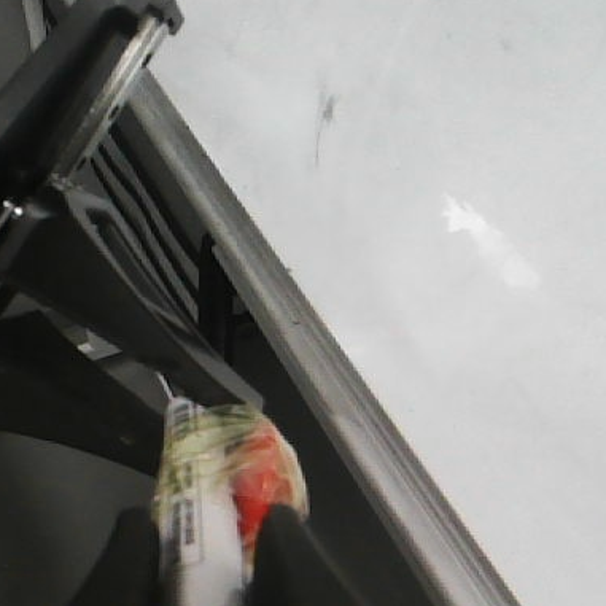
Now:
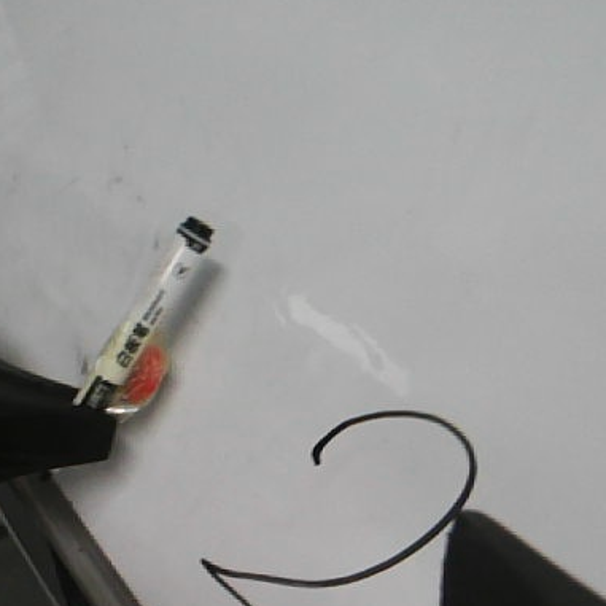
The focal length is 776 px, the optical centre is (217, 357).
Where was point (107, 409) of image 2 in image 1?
moved
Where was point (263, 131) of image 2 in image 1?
out of view
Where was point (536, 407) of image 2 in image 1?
out of view
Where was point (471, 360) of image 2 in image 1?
out of view
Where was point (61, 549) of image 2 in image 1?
[274, 314]
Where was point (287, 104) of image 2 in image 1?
out of view
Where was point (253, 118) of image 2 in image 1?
out of view
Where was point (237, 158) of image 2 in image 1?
out of view
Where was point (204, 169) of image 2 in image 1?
out of view
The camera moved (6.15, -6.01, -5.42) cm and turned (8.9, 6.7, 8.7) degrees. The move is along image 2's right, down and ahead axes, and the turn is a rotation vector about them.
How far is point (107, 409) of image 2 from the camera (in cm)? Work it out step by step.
Same point in image 1: it moved, so can't triangulate
Depth by eye ≈ 33.0 cm
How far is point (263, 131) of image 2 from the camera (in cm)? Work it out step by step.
Same point in image 1: out of view, so can't triangulate
Depth by eye ≈ 36.6 cm
